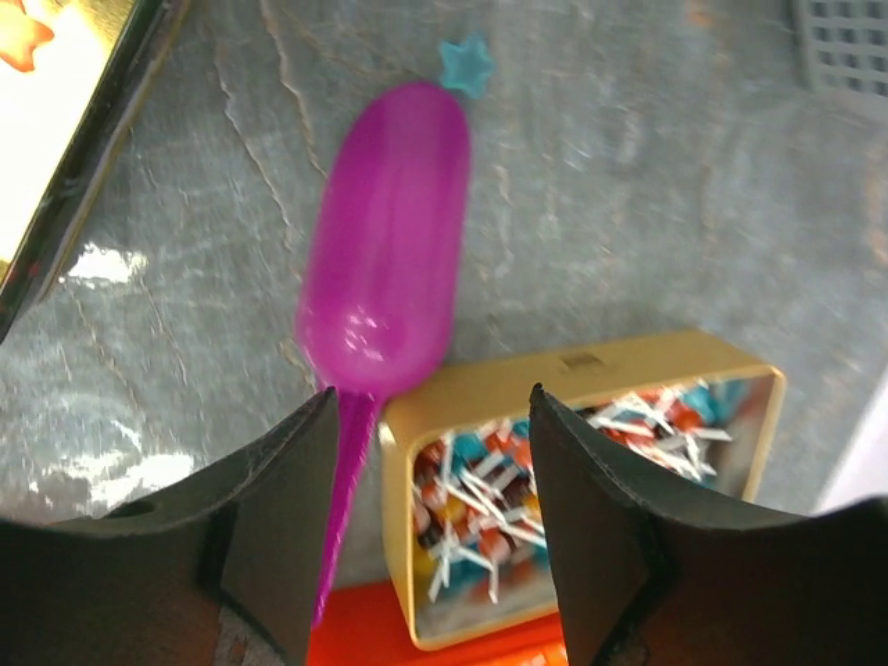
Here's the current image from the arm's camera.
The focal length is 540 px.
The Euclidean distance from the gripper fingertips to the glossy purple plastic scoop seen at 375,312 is 52 millimetres.
